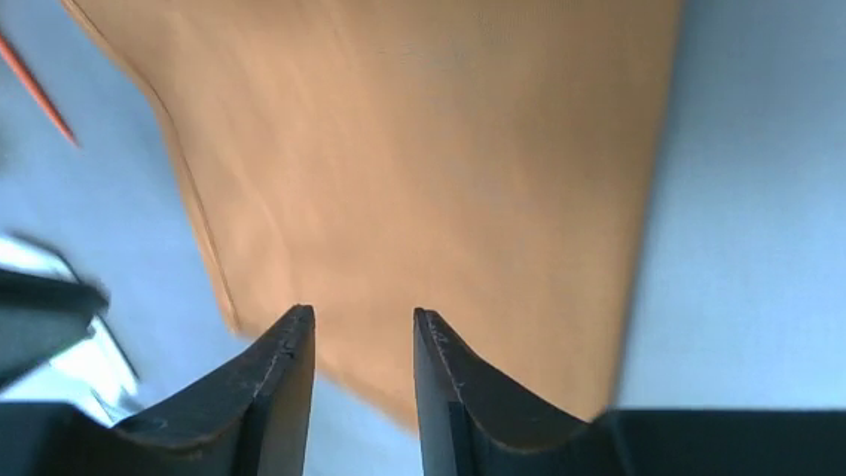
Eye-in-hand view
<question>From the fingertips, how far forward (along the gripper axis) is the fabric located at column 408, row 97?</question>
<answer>0.084m ahead.</answer>
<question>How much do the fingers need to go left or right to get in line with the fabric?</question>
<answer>0.014m right to line up with the fabric.</answer>
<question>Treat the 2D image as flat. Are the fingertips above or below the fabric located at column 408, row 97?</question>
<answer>The fingertips appear below the fabric located at column 408, row 97 in the 2D image.</answer>
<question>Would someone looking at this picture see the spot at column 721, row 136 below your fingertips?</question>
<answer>No.</answer>
